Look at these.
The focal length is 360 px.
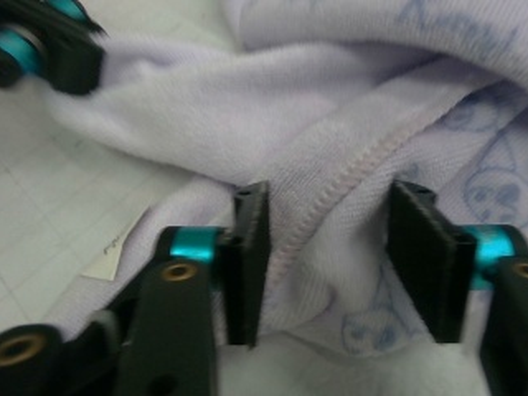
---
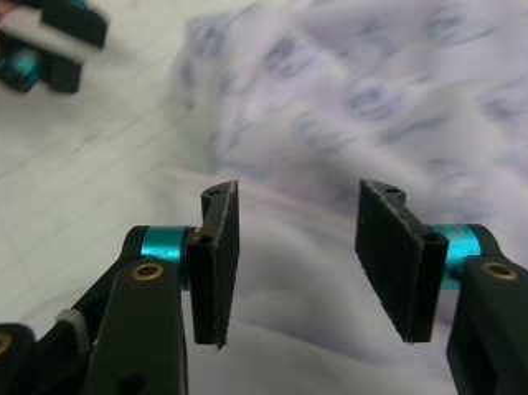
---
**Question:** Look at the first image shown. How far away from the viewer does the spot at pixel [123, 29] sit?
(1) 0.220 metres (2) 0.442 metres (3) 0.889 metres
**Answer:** (1) 0.220 metres

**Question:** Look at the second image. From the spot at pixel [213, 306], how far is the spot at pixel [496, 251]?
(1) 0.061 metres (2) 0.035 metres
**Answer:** (1) 0.061 metres

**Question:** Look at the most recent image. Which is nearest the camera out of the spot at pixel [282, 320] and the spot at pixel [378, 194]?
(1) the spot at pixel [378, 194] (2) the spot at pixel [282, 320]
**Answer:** (1) the spot at pixel [378, 194]

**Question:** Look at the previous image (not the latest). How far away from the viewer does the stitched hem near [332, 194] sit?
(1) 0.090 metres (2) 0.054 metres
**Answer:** (1) 0.090 metres

